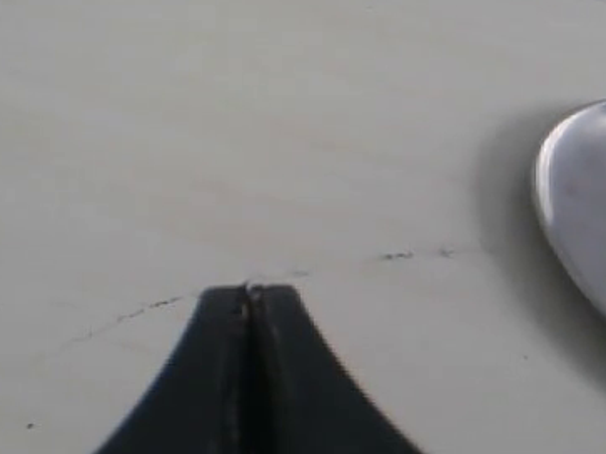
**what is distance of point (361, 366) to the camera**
Around 34.2 cm.

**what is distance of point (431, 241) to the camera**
Around 40.6 cm.

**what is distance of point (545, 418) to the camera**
Around 34.3 cm.

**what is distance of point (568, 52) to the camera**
Around 57.7 cm.

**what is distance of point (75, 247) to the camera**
Around 35.6 cm.

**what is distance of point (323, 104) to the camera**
Around 47.5 cm.

